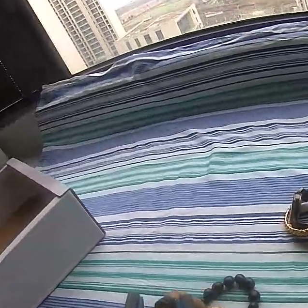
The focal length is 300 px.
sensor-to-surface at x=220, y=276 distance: 303 mm
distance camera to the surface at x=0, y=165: 906 mm
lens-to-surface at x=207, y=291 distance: 284 mm
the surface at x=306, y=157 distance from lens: 395 mm
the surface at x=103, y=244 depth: 422 mm
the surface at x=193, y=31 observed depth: 713 mm
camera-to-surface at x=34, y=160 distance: 817 mm
